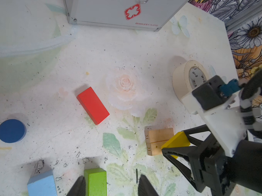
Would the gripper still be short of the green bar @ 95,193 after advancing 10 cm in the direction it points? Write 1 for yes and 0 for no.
0
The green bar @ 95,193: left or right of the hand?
The green bar @ 95,193? left.
